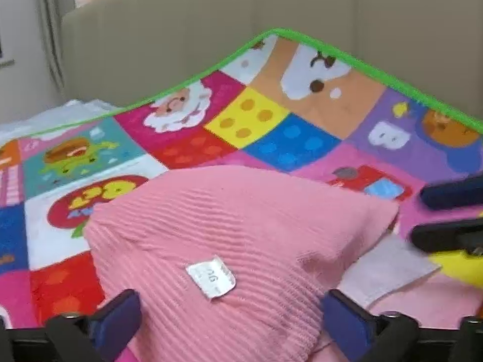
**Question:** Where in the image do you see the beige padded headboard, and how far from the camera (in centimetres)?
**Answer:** <378, 0>, 42.7 cm

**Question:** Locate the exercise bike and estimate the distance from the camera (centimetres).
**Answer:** There isn't an exercise bike in this view.

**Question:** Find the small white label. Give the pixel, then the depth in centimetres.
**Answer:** <210, 277>, 15.8 cm

